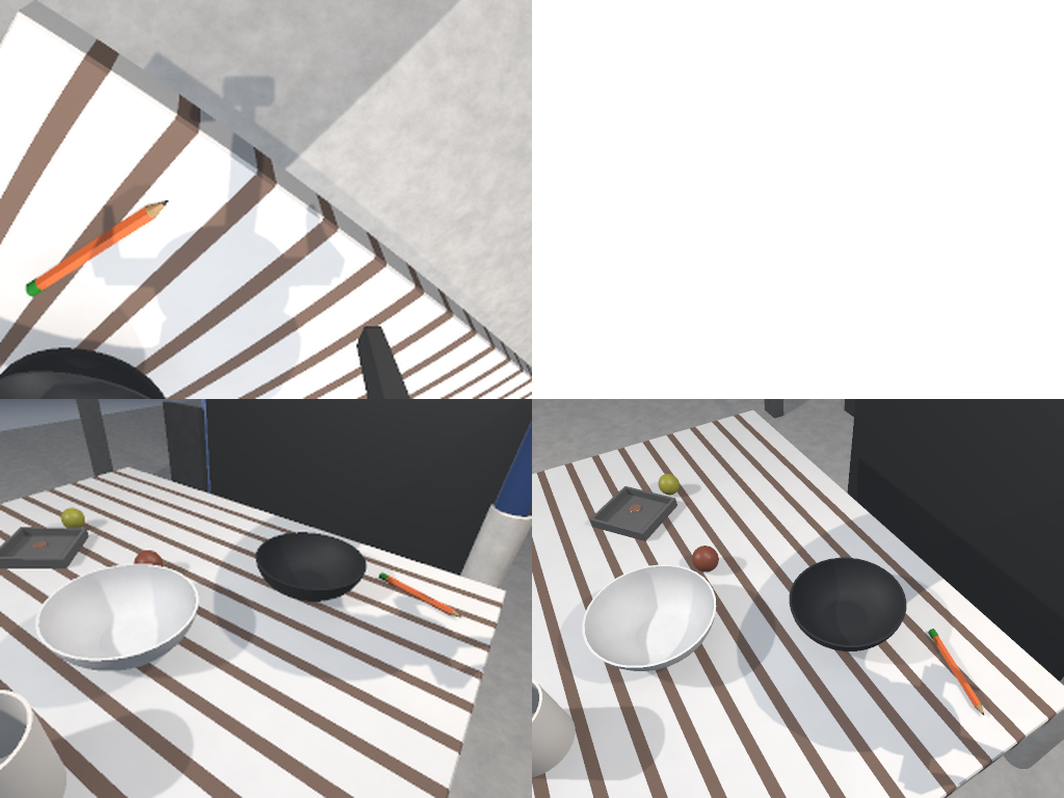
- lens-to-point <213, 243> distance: 282 millimetres
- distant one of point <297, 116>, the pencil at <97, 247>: point <297, 116>
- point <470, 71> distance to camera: 1018 millimetres
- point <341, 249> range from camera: 298 millimetres
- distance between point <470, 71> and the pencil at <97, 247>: 1043 millimetres
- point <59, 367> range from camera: 284 millimetres
